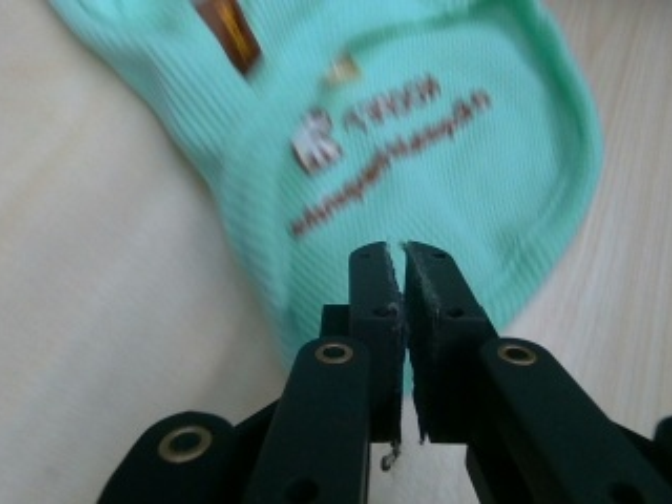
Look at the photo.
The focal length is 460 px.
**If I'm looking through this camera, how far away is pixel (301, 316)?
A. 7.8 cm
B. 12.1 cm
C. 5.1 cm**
B. 12.1 cm

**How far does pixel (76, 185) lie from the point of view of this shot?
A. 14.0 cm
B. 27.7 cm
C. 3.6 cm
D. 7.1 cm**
A. 14.0 cm

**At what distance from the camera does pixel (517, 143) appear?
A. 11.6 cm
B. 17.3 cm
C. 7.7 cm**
B. 17.3 cm

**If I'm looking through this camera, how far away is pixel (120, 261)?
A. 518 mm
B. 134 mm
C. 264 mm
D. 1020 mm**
B. 134 mm

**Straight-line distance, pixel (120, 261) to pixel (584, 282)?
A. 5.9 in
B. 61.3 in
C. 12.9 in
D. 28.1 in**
A. 5.9 in

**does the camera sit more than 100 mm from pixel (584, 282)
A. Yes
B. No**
A. Yes

